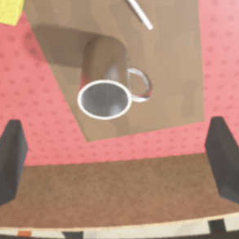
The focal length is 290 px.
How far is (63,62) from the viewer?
17.29 inches

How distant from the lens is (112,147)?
0.602 metres

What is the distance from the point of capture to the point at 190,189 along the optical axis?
2.307 ft

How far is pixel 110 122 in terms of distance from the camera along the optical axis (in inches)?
21.41

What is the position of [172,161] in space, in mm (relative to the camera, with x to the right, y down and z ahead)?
(142, 112, 765)

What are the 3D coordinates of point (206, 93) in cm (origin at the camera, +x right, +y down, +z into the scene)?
(15.2, -4.5, 49.7)

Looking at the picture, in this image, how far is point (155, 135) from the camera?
22.73 inches

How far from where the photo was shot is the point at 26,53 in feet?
1.390

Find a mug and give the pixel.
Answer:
(112, 69)

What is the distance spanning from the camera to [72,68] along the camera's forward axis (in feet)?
1.470

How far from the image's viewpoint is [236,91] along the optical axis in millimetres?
495
